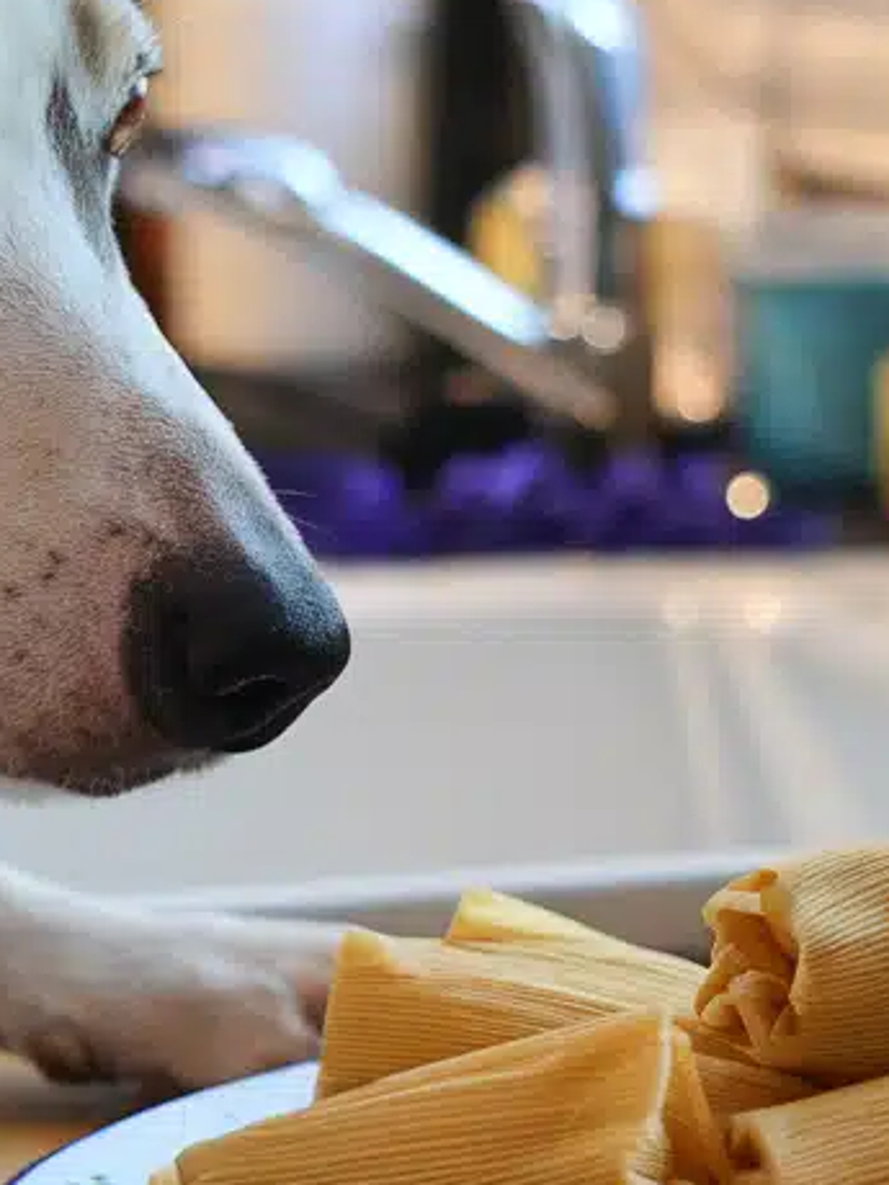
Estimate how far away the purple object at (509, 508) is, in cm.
175.2
